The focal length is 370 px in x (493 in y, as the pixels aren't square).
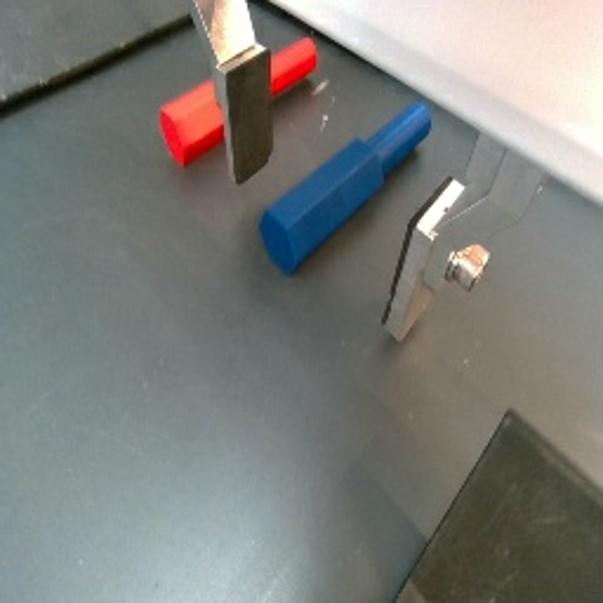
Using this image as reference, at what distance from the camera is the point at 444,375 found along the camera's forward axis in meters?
0.13

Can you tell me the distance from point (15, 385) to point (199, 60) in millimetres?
193

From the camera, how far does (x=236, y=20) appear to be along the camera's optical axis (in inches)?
5.43

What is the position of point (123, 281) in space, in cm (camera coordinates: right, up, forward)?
(-7.1, 0.7, 15.2)

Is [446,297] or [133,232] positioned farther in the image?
[133,232]

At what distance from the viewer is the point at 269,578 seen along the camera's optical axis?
0.325 ft

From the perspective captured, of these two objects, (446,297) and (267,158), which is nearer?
(446,297)

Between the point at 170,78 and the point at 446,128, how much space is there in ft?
0.56

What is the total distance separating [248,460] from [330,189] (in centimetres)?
8.3

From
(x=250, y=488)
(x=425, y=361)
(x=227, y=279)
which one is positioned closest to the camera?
(x=250, y=488)

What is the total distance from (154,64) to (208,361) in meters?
0.19

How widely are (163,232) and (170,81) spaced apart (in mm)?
110

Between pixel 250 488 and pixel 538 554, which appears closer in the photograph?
pixel 538 554

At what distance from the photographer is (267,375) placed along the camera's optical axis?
130 millimetres

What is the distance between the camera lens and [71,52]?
0.23 m

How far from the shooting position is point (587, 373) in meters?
0.13

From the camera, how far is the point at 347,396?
0.12 m

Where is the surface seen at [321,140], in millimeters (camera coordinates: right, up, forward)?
(15, 67, 201)

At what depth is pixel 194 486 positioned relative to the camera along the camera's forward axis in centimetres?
11.1

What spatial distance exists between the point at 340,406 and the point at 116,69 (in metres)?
0.23

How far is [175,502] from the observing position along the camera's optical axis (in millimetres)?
109

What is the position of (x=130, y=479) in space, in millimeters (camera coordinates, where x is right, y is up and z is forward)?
(-50, -40, 112)

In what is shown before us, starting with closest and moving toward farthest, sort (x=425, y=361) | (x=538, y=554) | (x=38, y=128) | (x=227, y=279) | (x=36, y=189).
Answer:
(x=538, y=554) → (x=425, y=361) → (x=227, y=279) → (x=36, y=189) → (x=38, y=128)
